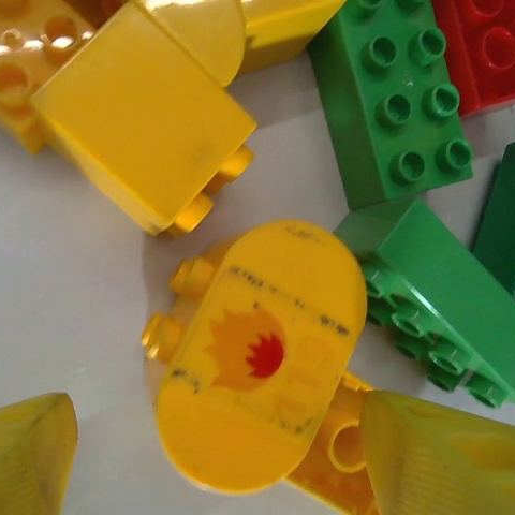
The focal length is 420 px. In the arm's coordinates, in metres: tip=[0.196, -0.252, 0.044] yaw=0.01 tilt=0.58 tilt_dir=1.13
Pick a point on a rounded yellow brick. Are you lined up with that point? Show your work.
Rounded yellow brick: pixel (259, 355)
Going straight down, the gripper lands at: (217, 413)
Error right in the image ~ 0.008 m
Error up in the image ~ 0.013 m
Image right, in the arm's axes = (cos(yaw), sin(yaw)) = (cos(0.01), sin(0.01)) = (1.000, 0.010)
Image up, in the arm's axes = (-sin(yaw), cos(yaw)) = (-0.010, 1.000)
Move = error right * image right + error up * image up = 0.008 * (1.000, 0.010) + 0.013 * (-0.010, 1.000) = (0.008, 0.013) m
Target = tip + move = (0.196, -0.252) + (0.008, 0.013) = (0.204, -0.239) m
Distance to move = sqrt(0.008**2 + 0.013**2) = 0.015 m
Lined up (within 0.02 m)? 0.015 < 0.02, so yes
